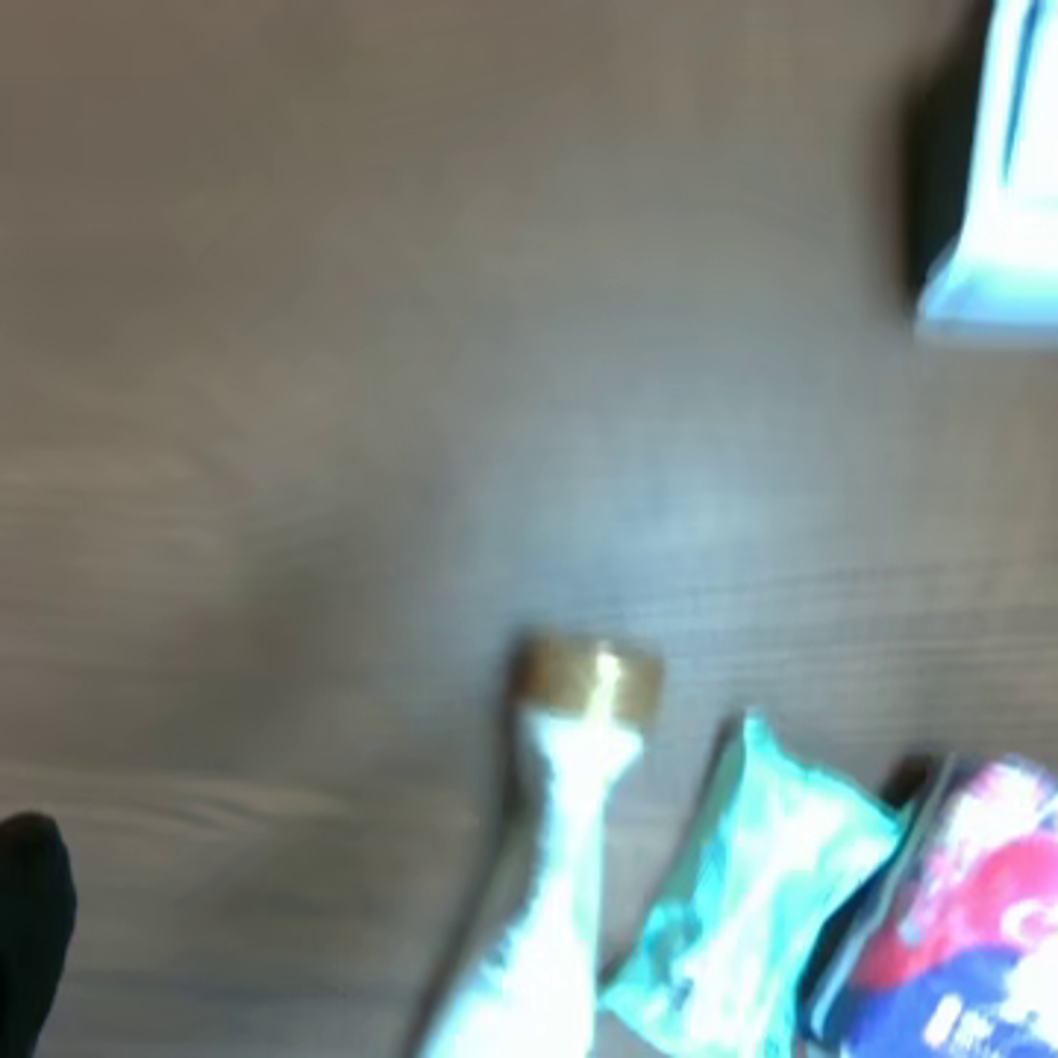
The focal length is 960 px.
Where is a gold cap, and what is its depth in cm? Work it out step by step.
Position in the image: (586, 677)
Edges: (521, 663), (660, 692)
Apparent size = √((660 − 521)² + (692 − 663)²) = 142 px
True size ≈ 5.6 cm
Distance = focal length × true size ÷ apparent size = 960 × 5.6 ÷ 142 = 37.9 cm
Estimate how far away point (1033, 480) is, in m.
0.42
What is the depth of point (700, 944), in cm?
34.3
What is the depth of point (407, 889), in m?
0.37
